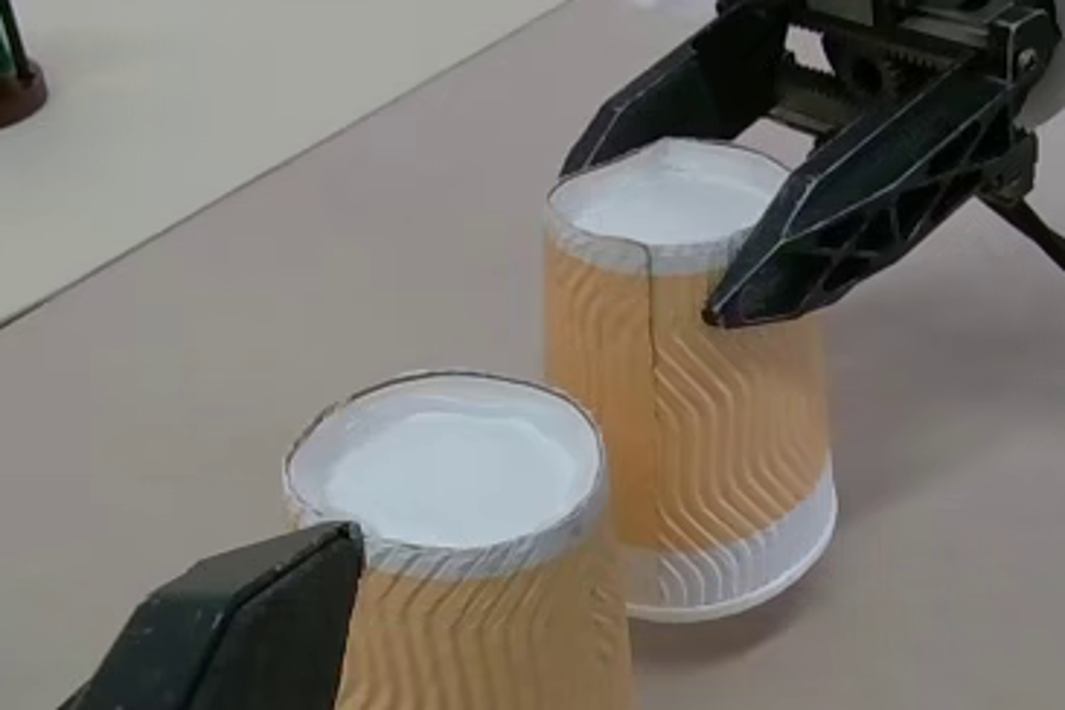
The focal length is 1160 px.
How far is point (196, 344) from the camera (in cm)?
37.9
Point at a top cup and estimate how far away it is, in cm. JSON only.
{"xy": [711, 414], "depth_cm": 23.4}
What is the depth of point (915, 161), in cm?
22.5
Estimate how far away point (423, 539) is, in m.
0.18
